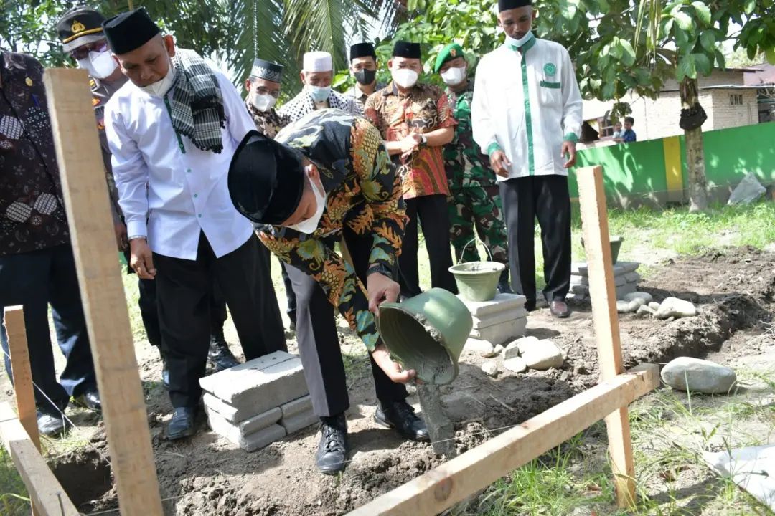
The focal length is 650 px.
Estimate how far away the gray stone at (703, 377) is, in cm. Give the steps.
Opposite edges: (661, 370), (736, 381)
Actual size ≈ 34.9 cm
Apparent size = sqrt((736 - 661)^2 + (381 - 370)^2) = 76 px
Distance from the camera = focal length * actual size / apparent size = 650 * 34.9 / 76 = 298.5 cm
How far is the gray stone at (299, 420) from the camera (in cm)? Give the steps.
Opposite edges: (284, 427), (314, 414)
Actual size ≈ 15.3 cm
Apparent size = sqrt((314 - 284)^2 + (427 - 414)^2) = 33 px
Distance from the camera = focal length * actual size / apparent size = 650 * 15.3 / 33 = 301.4 cm
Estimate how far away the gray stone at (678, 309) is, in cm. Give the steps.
Opposite edges: (654, 313), (696, 309)
Actual size ≈ 26.0 cm
Apparent size = sqrt((696 - 654)^2 + (313 - 309)^2) = 42 px
Distance from the camera = focal length * actual size / apparent size = 650 * 26.0 / 42 = 402.4 cm
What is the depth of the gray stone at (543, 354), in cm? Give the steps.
Opposite edges: (521, 355), (564, 356)
Actual size ≈ 21.7 cm
Apparent size = sqrt((564 - 521)^2 + (356 - 355)^2) = 43 px
Distance from the camera = focal length * actual size / apparent size = 650 * 21.7 / 43 = 328.0 cm
